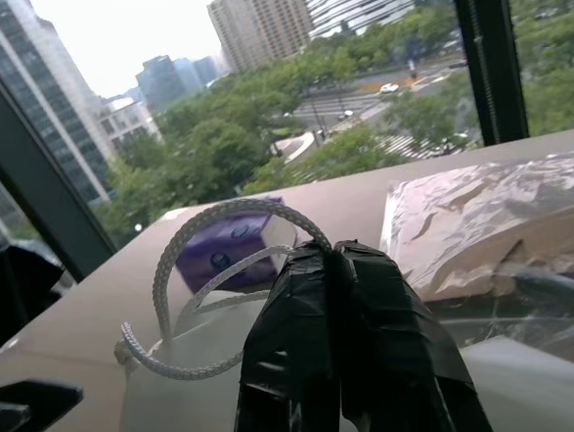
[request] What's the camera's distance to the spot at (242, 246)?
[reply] 40.2 cm
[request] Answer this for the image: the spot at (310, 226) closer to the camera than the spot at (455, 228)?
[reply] yes
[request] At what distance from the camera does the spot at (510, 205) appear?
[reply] 29.5 cm
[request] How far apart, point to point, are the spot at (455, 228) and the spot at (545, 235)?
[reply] 6.5 cm
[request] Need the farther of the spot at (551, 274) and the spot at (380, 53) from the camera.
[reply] the spot at (380, 53)
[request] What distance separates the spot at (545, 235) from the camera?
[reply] 25.6 cm
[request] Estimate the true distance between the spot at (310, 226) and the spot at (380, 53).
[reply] 93.4 cm
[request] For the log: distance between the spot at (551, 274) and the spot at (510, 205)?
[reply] 7.7 cm
